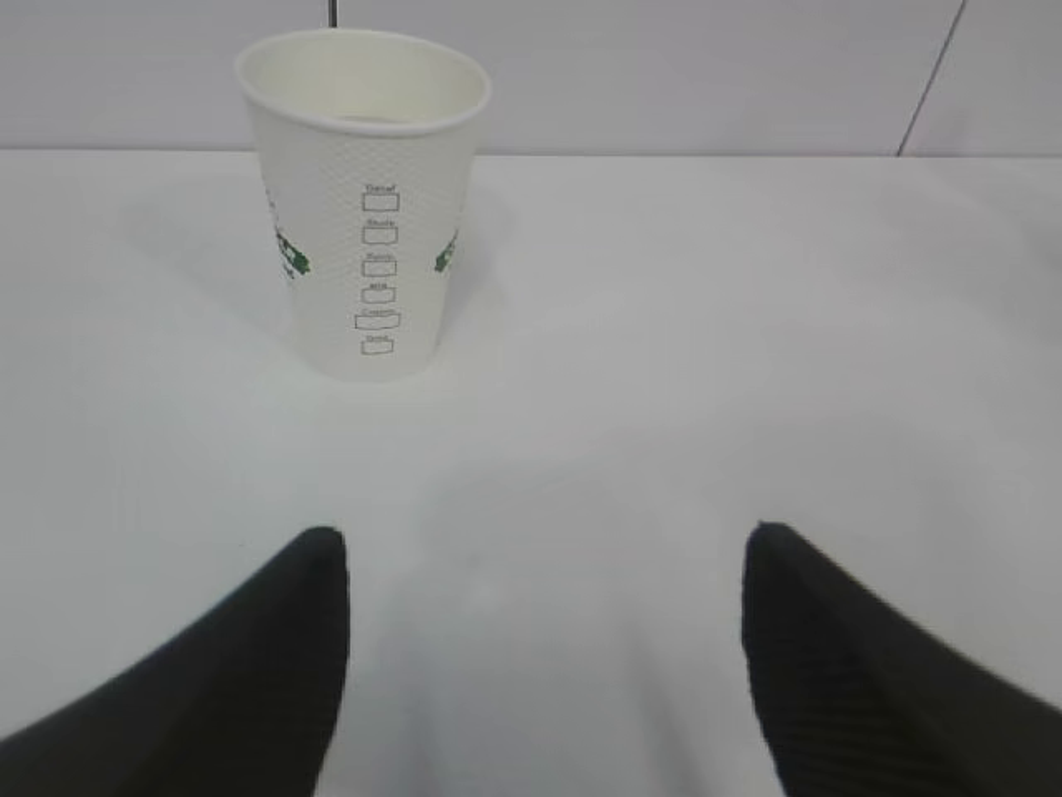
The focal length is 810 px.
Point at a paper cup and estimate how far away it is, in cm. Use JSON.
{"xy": [374, 156], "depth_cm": 25.7}
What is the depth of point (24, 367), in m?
0.306
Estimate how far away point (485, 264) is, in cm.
42.0
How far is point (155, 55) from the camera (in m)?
0.452
